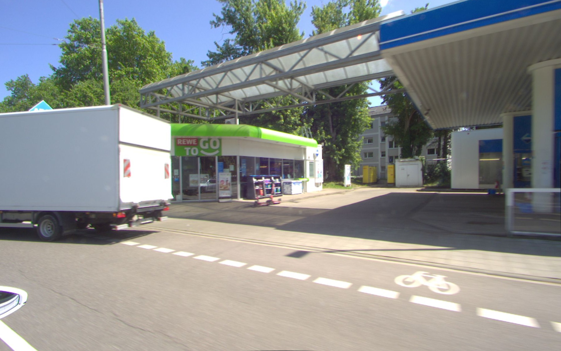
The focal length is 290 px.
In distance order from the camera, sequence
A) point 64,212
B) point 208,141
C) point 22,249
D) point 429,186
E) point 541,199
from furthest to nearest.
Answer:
point 429,186
point 208,141
point 541,199
point 64,212
point 22,249

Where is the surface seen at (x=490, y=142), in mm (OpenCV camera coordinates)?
(15699, -2757, 21459)

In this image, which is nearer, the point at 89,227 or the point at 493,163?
the point at 89,227

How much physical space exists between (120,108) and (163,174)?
88.7 inches

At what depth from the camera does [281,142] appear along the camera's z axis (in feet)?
58.9

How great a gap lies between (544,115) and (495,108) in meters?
7.14

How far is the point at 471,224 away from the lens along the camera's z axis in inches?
334

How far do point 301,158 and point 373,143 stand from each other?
1531 inches

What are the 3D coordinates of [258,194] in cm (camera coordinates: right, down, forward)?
(-134, 80, 1691)

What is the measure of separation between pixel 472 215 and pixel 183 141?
13406mm

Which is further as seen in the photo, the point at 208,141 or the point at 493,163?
the point at 493,163

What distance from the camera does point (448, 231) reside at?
755 cm

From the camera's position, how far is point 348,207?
13.3 meters

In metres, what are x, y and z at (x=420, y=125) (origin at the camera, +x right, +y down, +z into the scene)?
(15.61, -5.88, 31.99)

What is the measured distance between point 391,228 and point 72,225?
872 centimetres

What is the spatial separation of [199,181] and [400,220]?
416 inches

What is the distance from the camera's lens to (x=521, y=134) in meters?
16.2

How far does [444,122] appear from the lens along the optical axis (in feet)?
62.1

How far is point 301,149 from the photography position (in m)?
22.0

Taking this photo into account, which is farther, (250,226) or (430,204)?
(430,204)

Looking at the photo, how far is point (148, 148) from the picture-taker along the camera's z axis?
8.09 meters

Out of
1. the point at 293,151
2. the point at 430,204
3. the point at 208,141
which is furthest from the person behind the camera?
the point at 293,151

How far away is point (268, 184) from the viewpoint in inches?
700
